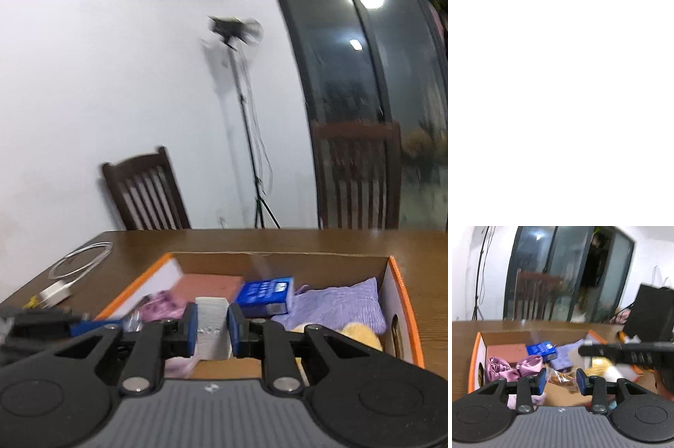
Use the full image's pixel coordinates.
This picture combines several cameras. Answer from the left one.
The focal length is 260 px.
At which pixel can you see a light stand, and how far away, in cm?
[247,120], 159.1 cm

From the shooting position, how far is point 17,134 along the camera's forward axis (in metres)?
0.538

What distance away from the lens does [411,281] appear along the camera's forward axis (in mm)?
312

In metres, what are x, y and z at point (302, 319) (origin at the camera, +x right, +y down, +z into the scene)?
(0.090, 0.107, 0.269)

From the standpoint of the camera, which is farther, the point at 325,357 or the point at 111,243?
the point at 111,243

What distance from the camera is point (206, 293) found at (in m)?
0.341

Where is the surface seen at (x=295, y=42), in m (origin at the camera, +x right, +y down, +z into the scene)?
(0.520, -1.316, 1.450)

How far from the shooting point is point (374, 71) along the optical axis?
1335 mm

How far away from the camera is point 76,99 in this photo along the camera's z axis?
0.725 m

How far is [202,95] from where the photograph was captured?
1.552m

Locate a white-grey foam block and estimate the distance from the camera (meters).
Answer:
(212, 327), 0.131 meters

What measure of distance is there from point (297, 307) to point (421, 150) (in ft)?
6.261

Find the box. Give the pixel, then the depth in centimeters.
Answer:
[402,286], 21.6 centimeters

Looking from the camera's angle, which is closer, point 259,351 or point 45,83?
point 259,351

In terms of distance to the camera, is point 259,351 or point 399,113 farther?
point 399,113

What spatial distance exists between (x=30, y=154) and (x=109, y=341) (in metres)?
0.789

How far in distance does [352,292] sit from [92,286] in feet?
1.607

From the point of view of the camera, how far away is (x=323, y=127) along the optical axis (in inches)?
39.45

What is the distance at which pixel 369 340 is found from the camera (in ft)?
0.599

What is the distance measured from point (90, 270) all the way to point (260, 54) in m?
1.732
